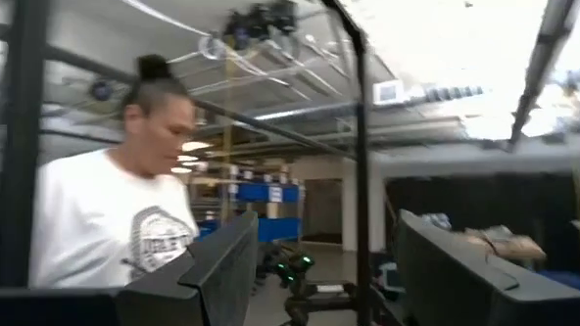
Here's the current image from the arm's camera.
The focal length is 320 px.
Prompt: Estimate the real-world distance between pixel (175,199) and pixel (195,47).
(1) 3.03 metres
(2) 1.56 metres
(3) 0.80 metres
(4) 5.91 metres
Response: 1

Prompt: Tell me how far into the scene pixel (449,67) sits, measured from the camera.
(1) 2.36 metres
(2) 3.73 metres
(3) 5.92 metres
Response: 2

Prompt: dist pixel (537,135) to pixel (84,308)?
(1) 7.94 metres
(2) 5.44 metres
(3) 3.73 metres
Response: 2

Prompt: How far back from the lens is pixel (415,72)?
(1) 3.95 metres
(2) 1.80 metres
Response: 1

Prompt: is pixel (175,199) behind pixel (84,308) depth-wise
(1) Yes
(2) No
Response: 1

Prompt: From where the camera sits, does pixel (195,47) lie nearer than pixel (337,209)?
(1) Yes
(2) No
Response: 1

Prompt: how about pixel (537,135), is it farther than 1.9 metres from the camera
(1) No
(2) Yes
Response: 2

